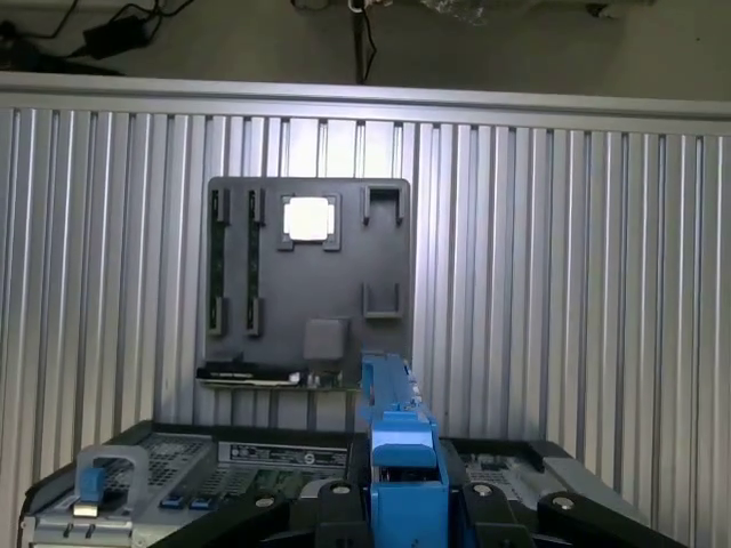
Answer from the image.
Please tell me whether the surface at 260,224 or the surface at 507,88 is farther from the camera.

The surface at 507,88.

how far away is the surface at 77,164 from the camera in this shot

Roughly 0.460m.

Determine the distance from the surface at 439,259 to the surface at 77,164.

Roughly 0.386m.

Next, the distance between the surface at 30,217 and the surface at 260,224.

Roughly 0.245m.

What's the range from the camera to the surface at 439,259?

Roughly 0.460m.

